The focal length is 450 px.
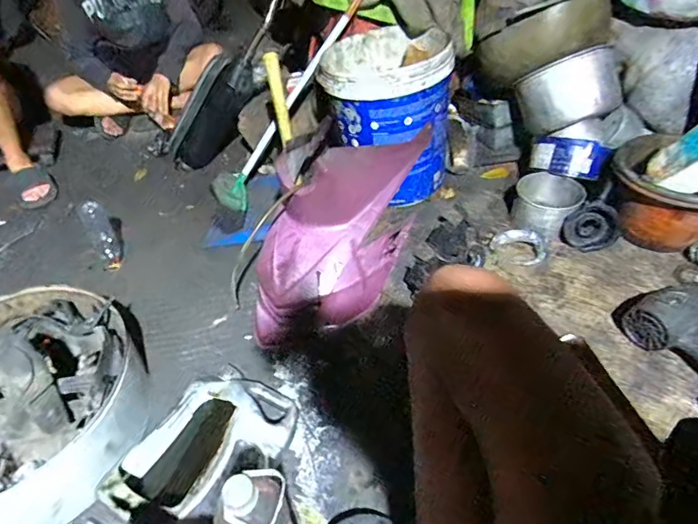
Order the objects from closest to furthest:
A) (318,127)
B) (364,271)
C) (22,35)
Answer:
(364,271), (318,127), (22,35)

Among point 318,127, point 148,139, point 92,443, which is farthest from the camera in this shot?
point 148,139

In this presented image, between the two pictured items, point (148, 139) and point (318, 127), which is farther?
point (148, 139)

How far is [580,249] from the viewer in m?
1.043

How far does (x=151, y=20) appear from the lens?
1629 millimetres

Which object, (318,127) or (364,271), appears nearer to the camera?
(364,271)

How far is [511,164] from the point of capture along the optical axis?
4.286 feet

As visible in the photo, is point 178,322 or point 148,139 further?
point 148,139

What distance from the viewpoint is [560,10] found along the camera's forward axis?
1004mm

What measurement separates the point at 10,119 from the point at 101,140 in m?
0.313

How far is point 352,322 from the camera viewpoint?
0.953 metres

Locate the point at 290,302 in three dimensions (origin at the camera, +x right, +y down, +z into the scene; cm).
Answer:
(-12.2, 8.3, 93.0)

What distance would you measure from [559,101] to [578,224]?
0.291 meters

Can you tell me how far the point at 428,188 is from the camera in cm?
118.7

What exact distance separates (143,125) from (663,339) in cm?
164.4

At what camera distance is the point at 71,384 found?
0.731 meters

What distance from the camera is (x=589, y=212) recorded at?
1010 mm

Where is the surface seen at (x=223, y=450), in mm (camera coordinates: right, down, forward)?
(-192, 287, 680)

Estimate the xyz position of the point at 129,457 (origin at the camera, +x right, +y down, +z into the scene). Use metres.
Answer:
(-0.344, 0.305, 0.688)

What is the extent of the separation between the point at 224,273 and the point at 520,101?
0.861m

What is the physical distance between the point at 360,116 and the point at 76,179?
1066 millimetres

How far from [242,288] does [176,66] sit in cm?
107.5

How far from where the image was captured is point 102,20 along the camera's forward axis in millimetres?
1585
